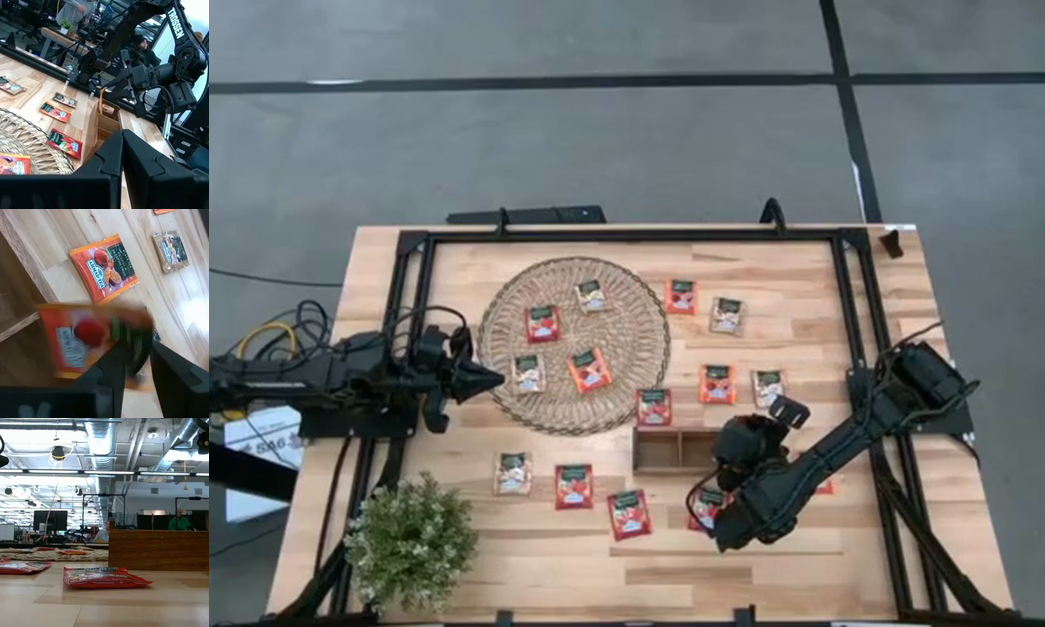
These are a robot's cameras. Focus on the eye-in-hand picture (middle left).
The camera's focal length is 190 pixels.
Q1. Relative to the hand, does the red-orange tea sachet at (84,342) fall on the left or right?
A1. left

